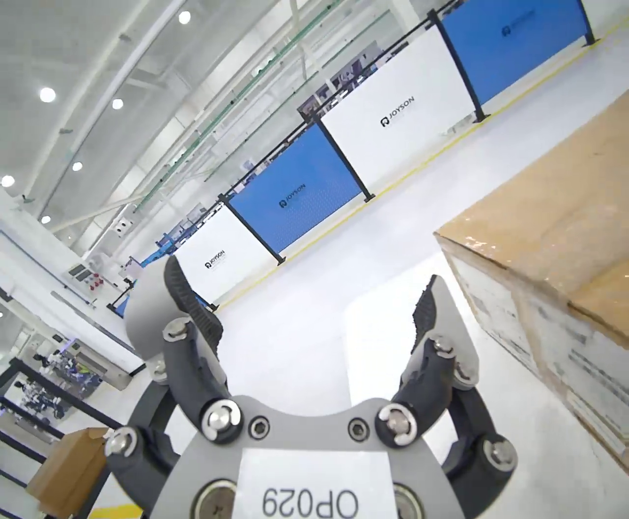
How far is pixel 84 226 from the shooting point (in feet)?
20.161

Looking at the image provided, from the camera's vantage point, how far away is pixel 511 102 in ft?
7.534

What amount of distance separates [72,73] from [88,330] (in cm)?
375.5

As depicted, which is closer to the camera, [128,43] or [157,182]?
[128,43]

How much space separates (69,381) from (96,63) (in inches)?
201.71

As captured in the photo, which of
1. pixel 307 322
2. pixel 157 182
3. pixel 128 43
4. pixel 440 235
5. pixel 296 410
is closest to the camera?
pixel 440 235

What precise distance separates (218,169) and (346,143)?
8.482 metres

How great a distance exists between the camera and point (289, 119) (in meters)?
8.826

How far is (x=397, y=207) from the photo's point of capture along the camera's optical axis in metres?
2.260

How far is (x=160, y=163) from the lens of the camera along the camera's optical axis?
7811mm

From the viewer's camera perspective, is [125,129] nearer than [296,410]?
No

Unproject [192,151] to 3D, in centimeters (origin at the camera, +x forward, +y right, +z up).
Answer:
(779.4, -386.1, 386.9)

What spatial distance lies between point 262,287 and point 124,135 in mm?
6010

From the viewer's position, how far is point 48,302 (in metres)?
3.171

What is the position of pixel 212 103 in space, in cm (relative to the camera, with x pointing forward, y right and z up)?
(705.3, -292.1, 501.3)

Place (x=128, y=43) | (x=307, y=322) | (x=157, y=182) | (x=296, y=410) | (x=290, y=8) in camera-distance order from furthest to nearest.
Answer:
(x=157, y=182), (x=290, y=8), (x=128, y=43), (x=307, y=322), (x=296, y=410)

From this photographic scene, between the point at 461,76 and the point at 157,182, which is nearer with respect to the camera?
the point at 461,76

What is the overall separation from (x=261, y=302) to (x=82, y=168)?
5833 mm

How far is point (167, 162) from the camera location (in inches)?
308.83

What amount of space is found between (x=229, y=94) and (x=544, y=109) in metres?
7.869

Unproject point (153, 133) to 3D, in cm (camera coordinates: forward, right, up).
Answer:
(639.1, -431.8, 372.8)

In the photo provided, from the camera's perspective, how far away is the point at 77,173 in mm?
4964

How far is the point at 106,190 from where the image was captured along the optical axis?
6.295 metres
